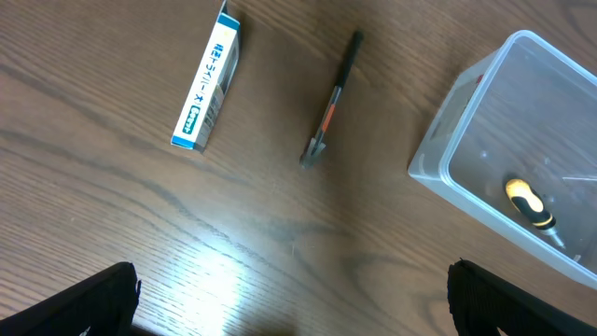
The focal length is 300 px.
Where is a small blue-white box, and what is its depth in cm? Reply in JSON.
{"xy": [207, 79], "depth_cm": 28.8}
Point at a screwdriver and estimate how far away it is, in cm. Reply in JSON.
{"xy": [532, 205], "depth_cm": 38.7}
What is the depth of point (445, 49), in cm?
40.4
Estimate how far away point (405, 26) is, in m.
0.398
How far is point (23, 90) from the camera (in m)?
0.333
